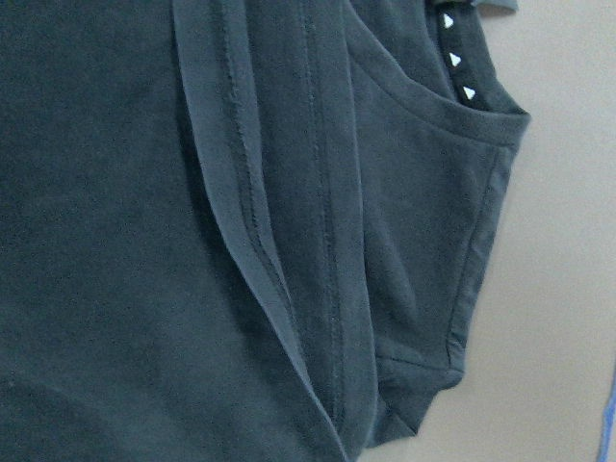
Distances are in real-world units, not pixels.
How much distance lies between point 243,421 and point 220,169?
0.116 meters

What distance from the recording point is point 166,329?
192 mm

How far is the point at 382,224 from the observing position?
0.745 ft

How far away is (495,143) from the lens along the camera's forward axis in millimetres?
233

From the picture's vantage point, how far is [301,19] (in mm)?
209

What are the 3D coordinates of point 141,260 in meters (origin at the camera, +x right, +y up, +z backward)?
(-0.071, -0.013, -0.190)

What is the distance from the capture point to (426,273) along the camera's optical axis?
0.236m

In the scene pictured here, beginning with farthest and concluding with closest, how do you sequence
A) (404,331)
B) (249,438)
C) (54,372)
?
(404,331) > (249,438) > (54,372)

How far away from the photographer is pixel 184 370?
196 millimetres

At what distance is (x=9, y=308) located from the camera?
0.174 m

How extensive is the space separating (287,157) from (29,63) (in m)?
0.113

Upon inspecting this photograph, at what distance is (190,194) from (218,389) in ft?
0.291

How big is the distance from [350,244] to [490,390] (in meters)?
0.123

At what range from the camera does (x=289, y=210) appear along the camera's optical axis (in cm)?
21.3

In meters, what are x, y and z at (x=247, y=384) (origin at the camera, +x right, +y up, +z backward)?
(-0.029, -0.072, -0.207)

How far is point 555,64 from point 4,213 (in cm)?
28.9

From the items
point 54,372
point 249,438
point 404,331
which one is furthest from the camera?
point 404,331

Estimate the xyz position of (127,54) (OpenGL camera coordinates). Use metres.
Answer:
(-0.078, 0.075, -0.191)

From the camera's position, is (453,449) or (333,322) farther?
(453,449)

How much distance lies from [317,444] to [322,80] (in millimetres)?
174

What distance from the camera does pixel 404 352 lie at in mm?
234

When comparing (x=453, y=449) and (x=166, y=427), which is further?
(x=453, y=449)

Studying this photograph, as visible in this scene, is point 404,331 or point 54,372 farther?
point 404,331
